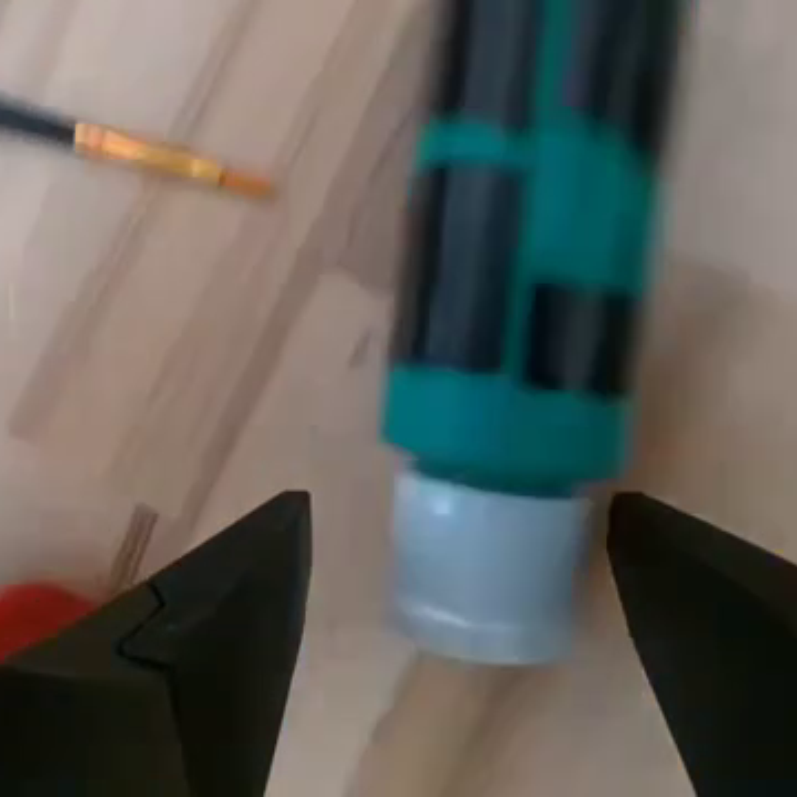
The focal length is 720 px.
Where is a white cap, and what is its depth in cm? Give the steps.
Pixel: (490, 545)
Edge pixels: (396, 559), (578, 588)
Size in the image = √((578 − 396)² + (588 − 559)²) = 184 px
Actual size ≈ 2.5 cm
Depth = focal length × actual size ÷ size in the image = 720 × 2.5 ÷ 184 = 9.8 cm
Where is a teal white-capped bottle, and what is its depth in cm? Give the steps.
Pixel: (510, 401)
Edge pixels: (400, 309), (631, 337)
Size in the image = √((631 − 400)² + (337 − 309)²) = 233 px
Actual size ≈ 3.0 cm
Depth = focal length × actual size ÷ size in the image = 720 × 3.0 ÷ 233 = 9.3 cm
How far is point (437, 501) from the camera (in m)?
0.094
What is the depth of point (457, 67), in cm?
8.9
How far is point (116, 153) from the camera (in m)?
0.126
